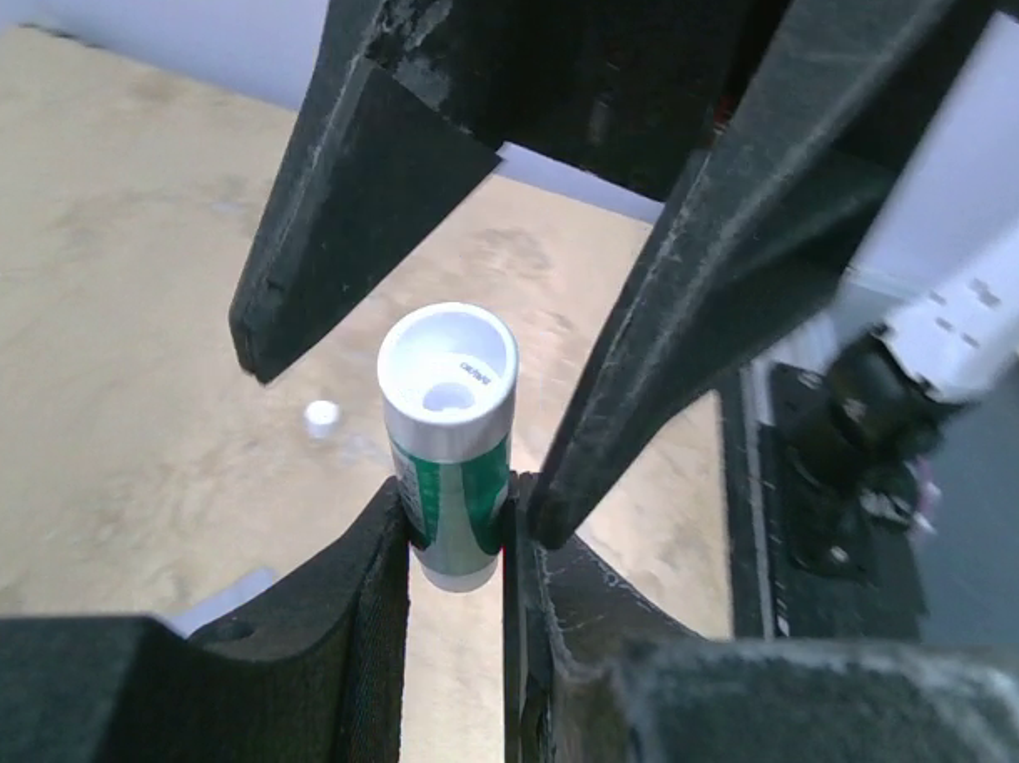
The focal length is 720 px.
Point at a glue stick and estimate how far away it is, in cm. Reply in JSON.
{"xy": [448, 361], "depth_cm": 10.3}
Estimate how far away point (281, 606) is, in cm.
8.0
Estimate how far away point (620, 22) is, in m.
0.131
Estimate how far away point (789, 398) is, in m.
0.633
